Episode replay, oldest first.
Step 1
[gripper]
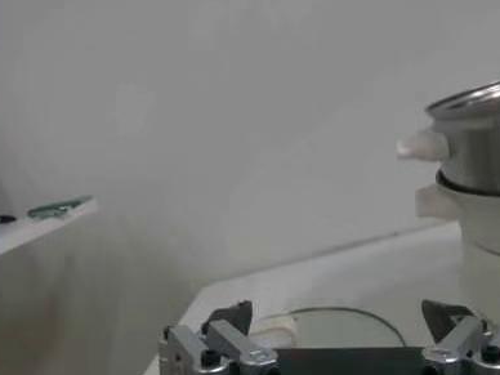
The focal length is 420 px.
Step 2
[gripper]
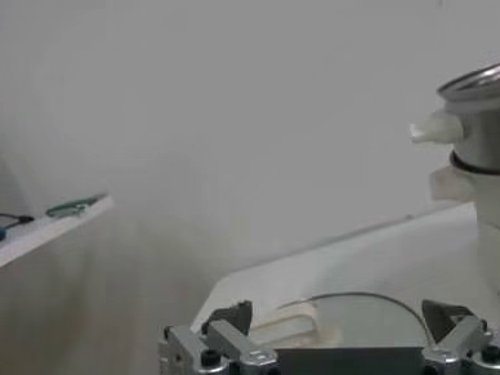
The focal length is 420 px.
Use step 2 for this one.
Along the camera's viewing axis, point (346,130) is 692 mm out.
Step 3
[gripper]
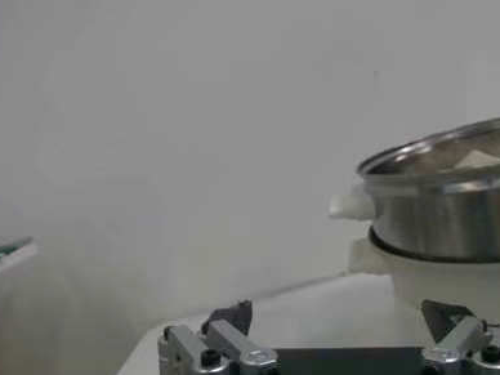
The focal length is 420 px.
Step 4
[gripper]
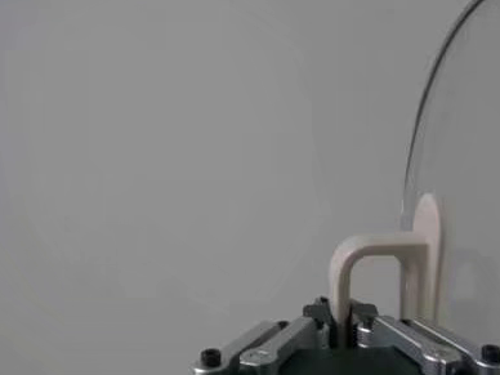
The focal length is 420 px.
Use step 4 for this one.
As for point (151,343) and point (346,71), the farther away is point (151,343).
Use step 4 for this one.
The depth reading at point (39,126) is 708 mm.
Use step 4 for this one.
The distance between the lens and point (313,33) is 560 mm.
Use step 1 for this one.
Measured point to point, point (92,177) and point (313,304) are 453 mm apart.
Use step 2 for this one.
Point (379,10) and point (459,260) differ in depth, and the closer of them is point (459,260).
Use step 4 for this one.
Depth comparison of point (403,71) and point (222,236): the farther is point (222,236).
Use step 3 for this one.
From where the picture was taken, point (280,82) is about 696 mm away.
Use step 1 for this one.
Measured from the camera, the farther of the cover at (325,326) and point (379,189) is point (379,189).
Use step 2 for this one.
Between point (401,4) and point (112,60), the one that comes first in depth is point (401,4).
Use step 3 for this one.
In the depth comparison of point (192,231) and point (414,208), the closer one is point (414,208).
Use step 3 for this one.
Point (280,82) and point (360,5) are 174 mm apart.
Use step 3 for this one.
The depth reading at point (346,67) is 680 mm.
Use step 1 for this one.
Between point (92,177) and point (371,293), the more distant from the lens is point (92,177).
